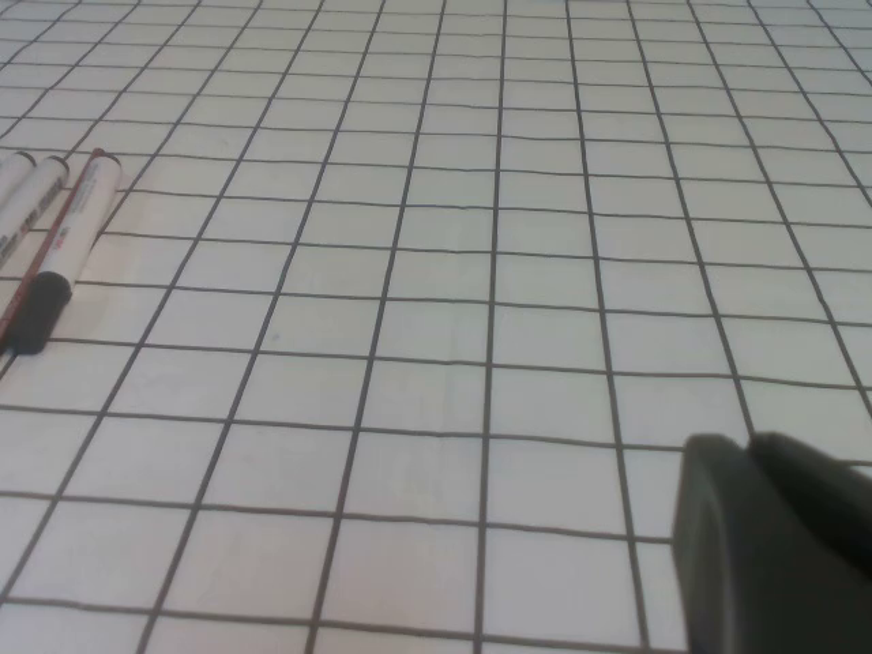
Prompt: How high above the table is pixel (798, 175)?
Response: Its height is 0.000m.

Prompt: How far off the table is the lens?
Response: The camera is at 0.223m.

